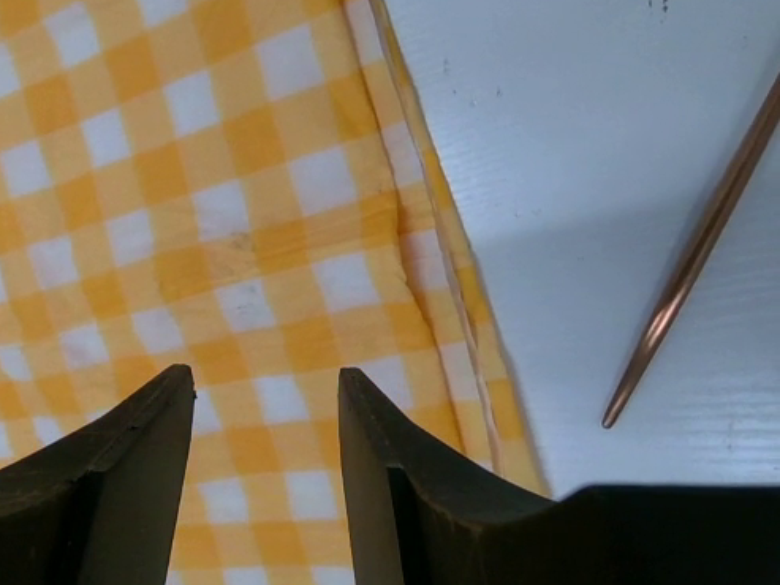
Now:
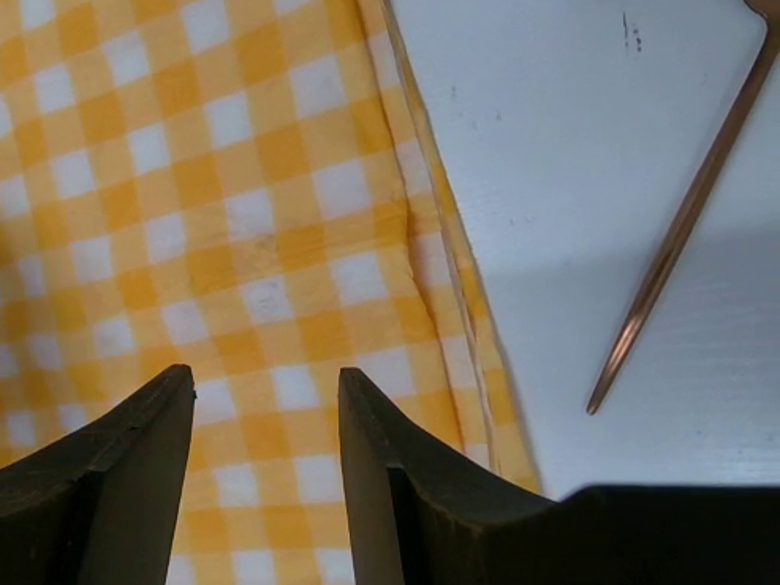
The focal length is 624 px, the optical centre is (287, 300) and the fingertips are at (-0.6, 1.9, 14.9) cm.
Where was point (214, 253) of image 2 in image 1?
[185, 255]
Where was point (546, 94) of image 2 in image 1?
[554, 64]
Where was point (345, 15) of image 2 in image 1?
out of view
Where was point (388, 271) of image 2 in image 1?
[378, 273]
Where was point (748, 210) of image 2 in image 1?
out of view
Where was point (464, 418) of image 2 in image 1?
[466, 433]
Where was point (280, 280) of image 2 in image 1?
[259, 284]
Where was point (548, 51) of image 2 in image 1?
[556, 13]
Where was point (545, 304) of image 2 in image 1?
[554, 307]
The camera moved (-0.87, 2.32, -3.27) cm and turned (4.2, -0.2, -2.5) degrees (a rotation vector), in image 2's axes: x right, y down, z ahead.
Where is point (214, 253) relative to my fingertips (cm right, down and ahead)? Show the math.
Match in image 1: (185, 255)
Lens distortion: small
With the camera's turn undone = (185, 255) rotated by (-4.2, 0.2, 2.5) degrees = (189, 296)
Disparity in y = 296 - 253 = 43 px
Pixels from centre = 296 - 300 = -4 px
Depth = (focal length * move down - pixels from centre * move ahead) / disparity = (624 * 2.32 - (-4) * (-3.27)) / 43 = (1447.68 - 13.08) / 43 = 1434.6 / 43 = 33.4 cm
Right of the camera = (x - centre x) * depth / focal length = (214 - 287) * 33.4 / 624 = -3.9 cm
Down from the camera = (y - centre y) * depth / focal length = (253 - 300) * 33.4 / 624 = -2.5 cm
Offset = (right, down, depth) - fingertips = (-3.9, -2.5, 33.4) - (-0.6, 1.9, 14.9) = (-3.3, -4.4, 18.5) cm
Would the fingertips close on that exact spot? no
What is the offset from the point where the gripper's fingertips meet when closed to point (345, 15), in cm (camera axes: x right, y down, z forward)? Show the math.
Match in image 1: out of view, so can't triangulate
Depth by eye: about 28.4 cm
Right of the camera = (x - centre x) * depth / focal length = (345 - 287) * 28.4 / 624 = 2.6 cm
Down from the camera = (y - centre y) * depth / focal length = (15 - 300) * 28.4 / 624 = -13.0 cm
Offset = (right, down, depth) - fingertips = (2.6, -13.0, 28.4) - (-0.6, 1.9, 14.9) = (3.2, -14.9, 13.5) cm
Would the fingertips close on that exact spot? no
